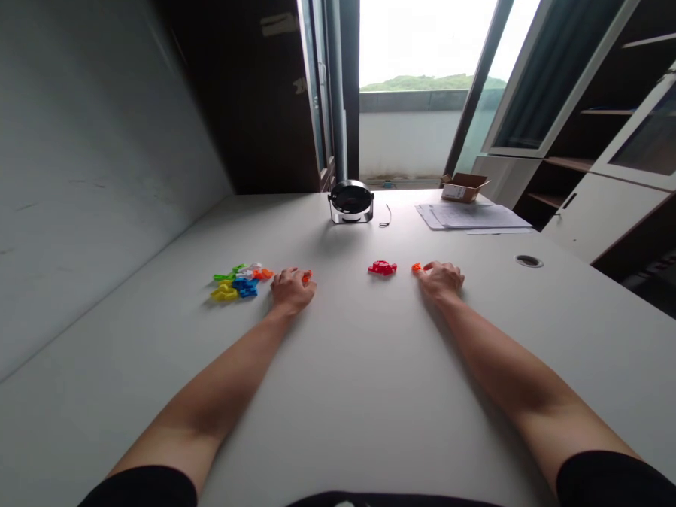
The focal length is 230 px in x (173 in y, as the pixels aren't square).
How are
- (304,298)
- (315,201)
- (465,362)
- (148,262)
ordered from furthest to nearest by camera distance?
(315,201), (148,262), (304,298), (465,362)

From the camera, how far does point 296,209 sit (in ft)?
3.219

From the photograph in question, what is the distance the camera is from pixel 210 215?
96.2cm

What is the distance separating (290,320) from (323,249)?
1.091 feet

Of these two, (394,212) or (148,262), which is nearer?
(148,262)

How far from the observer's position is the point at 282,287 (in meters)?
0.506

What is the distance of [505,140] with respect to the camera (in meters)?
1.691

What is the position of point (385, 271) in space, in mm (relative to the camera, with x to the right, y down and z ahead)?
(122, 60, 590)

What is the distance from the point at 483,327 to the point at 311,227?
641 millimetres

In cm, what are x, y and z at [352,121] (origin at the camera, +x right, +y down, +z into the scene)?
(10.9, -131.0, 174.6)

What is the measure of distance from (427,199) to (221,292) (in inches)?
36.40

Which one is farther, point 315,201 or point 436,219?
point 315,201

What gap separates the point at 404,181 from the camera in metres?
3.032

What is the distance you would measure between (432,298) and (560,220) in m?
1.735

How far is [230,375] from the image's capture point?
336mm

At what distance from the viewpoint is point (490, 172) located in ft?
5.886

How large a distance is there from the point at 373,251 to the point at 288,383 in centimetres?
46.0

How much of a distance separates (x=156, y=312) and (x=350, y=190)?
67.8cm

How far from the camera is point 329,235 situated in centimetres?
78.7

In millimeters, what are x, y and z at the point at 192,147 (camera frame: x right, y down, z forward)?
(-548, -534, 907)

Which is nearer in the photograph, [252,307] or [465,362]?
[465,362]

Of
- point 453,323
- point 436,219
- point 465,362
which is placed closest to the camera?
point 465,362

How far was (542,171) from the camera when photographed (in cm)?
289.6
